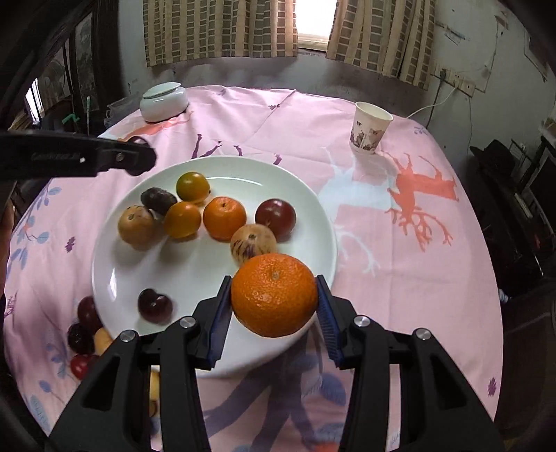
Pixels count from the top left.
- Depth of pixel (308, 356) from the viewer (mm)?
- 155 mm
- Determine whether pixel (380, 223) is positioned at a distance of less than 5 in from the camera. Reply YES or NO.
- NO
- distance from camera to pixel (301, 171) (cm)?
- 31.0 cm
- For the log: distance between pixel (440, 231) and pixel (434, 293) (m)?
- 0.100 m
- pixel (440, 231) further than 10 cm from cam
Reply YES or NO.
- YES
